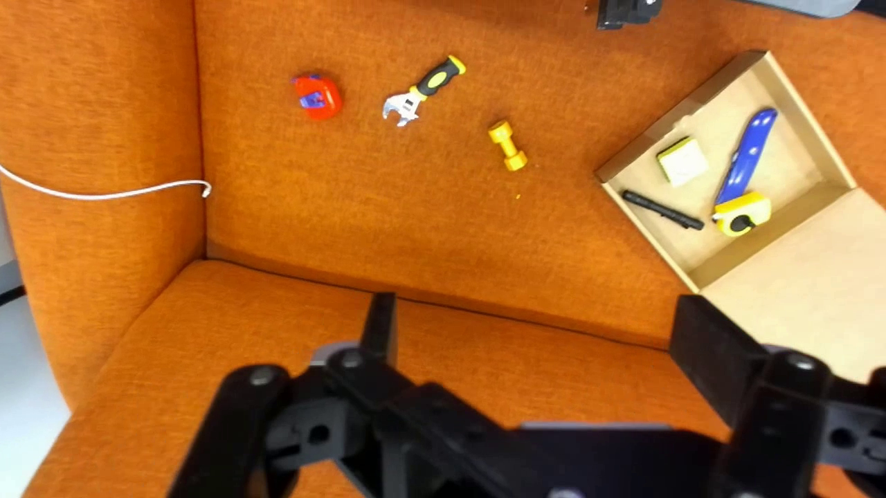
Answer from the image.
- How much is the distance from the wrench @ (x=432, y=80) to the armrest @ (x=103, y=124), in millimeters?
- 443 millimeters.
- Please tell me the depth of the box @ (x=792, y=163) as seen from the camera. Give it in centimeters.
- 73 centimeters.
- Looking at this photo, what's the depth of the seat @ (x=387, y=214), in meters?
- 0.82 meters.
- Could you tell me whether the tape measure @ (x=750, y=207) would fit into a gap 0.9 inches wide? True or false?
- False.
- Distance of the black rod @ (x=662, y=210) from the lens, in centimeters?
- 75 centimeters.
